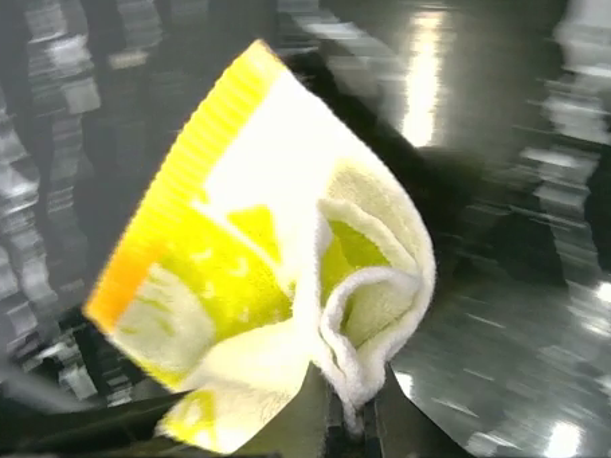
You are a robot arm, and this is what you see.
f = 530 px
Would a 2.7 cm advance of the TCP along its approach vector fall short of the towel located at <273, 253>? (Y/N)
Y
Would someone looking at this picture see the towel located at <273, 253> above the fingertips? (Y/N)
Y
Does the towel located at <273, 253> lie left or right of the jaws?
Left
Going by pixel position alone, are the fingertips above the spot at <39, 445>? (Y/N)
Y
